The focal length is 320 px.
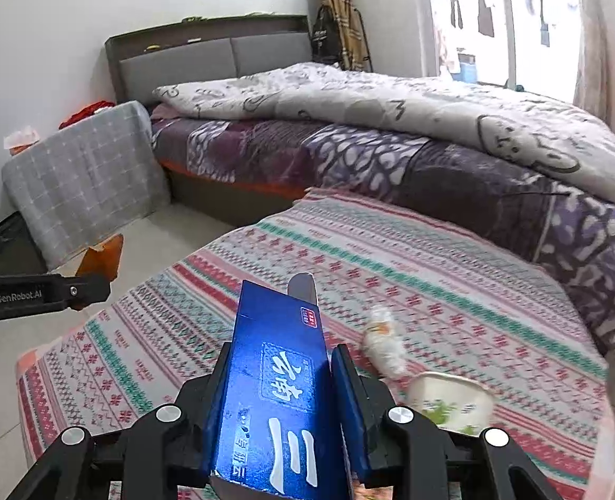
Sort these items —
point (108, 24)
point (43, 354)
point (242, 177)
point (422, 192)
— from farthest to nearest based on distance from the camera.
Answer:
point (108, 24) > point (242, 177) > point (422, 192) > point (43, 354)

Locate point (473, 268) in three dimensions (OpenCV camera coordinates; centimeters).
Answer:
(22.2, 2.1, 39.6)

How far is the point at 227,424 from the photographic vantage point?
7.7cm

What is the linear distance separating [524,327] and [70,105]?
6.194ft

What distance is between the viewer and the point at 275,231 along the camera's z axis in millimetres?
515

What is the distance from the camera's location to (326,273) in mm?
418

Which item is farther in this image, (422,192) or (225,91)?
(225,91)

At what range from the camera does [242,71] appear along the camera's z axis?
1807mm

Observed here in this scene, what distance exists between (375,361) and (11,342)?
117.2 cm

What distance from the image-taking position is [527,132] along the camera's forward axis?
471 millimetres

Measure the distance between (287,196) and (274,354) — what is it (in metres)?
0.679

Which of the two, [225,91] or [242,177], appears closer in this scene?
[242,177]

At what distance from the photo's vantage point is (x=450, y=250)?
433 mm

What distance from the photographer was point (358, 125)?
2.335 feet

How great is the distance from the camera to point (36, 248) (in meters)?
0.983

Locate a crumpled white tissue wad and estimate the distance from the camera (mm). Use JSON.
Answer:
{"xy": [385, 341], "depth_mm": 289}

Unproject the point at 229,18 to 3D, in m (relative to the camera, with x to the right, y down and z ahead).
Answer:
(-0.461, -1.479, 1.636)

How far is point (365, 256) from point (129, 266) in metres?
0.898
